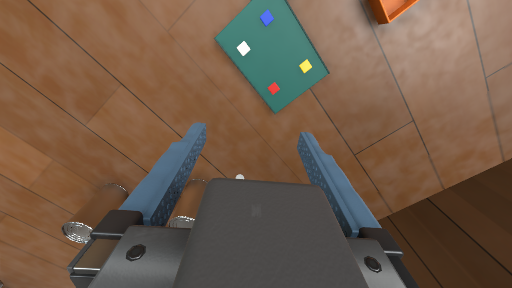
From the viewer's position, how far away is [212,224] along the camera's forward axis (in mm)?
37

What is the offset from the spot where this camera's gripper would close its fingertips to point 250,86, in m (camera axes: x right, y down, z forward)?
(-0.008, -0.107, 0.210)

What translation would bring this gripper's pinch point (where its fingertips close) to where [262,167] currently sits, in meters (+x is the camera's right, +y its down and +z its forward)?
(0.019, 0.065, 0.302)

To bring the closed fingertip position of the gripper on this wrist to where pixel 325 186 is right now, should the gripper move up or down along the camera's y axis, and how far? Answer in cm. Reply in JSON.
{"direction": "down", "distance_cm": 3.1}

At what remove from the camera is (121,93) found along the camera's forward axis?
38.2 centimetres

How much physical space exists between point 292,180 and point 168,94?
0.348 m

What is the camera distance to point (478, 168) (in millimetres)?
479

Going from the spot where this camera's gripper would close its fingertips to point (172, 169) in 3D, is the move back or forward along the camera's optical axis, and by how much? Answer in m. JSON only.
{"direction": "back", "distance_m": 0.066}

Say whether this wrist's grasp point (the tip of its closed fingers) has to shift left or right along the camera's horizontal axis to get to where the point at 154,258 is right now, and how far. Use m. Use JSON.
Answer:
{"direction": "left", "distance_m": 0.025}

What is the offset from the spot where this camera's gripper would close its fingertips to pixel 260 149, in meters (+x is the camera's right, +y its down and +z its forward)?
(0.013, 0.020, 0.278)

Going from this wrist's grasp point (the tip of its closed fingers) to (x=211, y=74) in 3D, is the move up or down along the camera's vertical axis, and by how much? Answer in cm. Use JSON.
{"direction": "up", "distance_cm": 12.7}

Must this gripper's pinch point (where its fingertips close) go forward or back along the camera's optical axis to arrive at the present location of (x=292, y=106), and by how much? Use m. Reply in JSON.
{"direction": "forward", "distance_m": 0.230}

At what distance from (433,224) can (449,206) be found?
0.157 m

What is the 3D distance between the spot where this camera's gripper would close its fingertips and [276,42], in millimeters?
245

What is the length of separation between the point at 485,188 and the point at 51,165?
6.631 ft

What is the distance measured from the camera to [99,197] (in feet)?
1.458

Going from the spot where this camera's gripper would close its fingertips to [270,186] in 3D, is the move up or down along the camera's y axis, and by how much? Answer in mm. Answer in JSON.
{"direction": "down", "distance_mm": 18}

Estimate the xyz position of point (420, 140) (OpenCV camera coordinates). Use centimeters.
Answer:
(37.9, -0.8, 44.0)

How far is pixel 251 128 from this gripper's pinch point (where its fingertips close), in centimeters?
25.4

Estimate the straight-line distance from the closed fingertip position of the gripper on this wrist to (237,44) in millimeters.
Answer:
242
